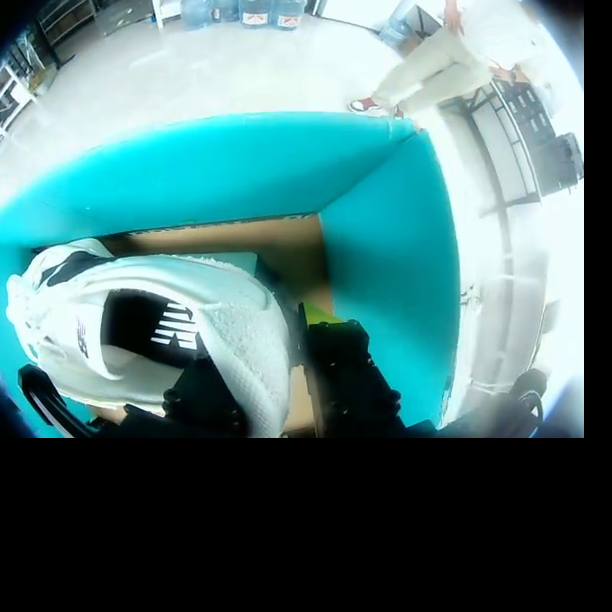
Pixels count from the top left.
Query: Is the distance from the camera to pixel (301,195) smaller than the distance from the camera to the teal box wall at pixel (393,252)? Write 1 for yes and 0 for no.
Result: 0
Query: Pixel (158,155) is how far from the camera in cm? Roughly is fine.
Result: That's 6 cm.
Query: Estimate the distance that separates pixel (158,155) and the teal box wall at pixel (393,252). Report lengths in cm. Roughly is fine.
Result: My estimate is 12 cm.
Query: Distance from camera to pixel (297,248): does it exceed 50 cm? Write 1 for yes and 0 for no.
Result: 0
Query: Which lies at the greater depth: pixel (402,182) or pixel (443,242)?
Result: The more distant is pixel (402,182).
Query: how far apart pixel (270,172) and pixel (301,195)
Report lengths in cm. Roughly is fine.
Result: Somewhere around 5 cm.
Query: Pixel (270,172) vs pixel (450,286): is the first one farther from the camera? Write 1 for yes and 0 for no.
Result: 1
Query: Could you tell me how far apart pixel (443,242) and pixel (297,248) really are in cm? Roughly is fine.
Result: ~14 cm
